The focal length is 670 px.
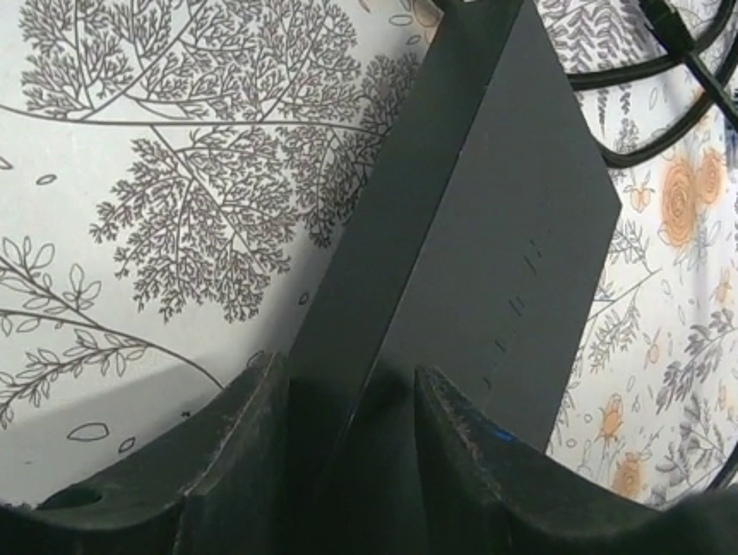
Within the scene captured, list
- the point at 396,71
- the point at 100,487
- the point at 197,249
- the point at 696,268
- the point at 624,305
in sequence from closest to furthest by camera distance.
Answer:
the point at 100,487 → the point at 197,249 → the point at 396,71 → the point at 624,305 → the point at 696,268

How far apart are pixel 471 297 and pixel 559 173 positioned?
5.6 centimetres

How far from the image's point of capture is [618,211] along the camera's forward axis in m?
0.240

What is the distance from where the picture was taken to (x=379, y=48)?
0.195 metres

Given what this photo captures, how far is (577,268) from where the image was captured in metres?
0.218

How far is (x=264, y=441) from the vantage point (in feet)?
0.379

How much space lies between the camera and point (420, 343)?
156 millimetres

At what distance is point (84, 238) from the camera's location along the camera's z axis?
0.458 ft

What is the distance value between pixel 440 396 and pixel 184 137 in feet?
0.275

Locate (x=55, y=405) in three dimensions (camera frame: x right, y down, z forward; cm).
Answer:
(-6.5, 2.6, 13.6)

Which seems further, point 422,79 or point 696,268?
point 696,268

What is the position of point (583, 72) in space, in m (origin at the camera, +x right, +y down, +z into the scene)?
(0.084, -0.080, 0.265)

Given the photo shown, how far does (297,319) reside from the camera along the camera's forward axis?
178mm

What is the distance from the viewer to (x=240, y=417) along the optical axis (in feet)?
0.350

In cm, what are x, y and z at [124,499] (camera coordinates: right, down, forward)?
(-2.7, 2.5, 7.4)

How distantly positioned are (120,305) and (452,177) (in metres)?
0.080

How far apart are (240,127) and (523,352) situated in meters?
0.100

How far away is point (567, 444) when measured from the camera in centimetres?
27.5

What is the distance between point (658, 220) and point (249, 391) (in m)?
0.262

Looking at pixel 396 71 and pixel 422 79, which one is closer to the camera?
pixel 422 79

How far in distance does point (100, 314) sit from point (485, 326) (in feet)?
0.311

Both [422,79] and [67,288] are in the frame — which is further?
[422,79]

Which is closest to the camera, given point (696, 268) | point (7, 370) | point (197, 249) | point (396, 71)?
point (7, 370)
